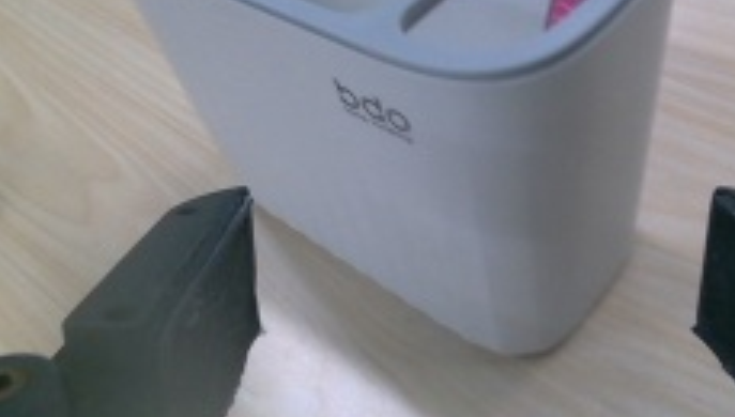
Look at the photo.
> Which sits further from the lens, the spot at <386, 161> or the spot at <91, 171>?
The spot at <91, 171>
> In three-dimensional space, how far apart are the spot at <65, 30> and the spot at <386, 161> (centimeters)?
Approximately 29.5 cm
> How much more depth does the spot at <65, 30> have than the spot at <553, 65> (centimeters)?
Approximately 26.8 cm
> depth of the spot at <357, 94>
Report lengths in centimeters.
Approximately 14.4 cm
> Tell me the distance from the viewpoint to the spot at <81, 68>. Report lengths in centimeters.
Approximately 35.8 cm
